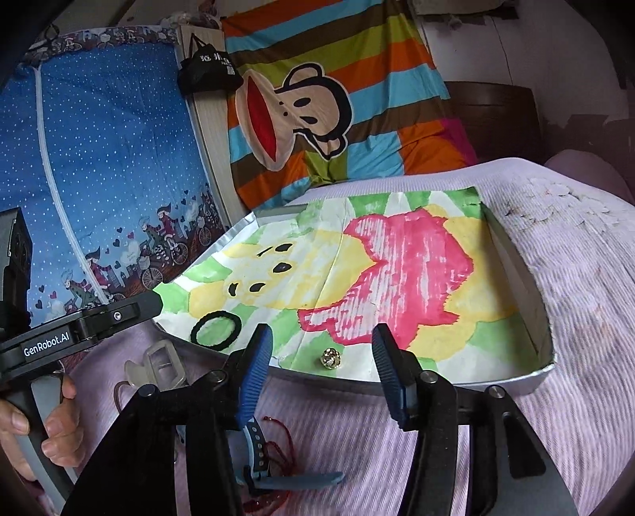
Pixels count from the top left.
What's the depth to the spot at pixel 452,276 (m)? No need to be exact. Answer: 0.21 m from the camera.
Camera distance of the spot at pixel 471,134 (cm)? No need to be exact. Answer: That's 107 cm.
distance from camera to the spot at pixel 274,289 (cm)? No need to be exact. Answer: Close to 25 cm.
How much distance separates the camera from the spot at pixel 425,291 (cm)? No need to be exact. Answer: It's about 20 cm away.
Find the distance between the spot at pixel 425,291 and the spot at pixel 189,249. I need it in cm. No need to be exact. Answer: About 102 cm, straight-line.
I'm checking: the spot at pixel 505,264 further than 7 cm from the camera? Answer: Yes.
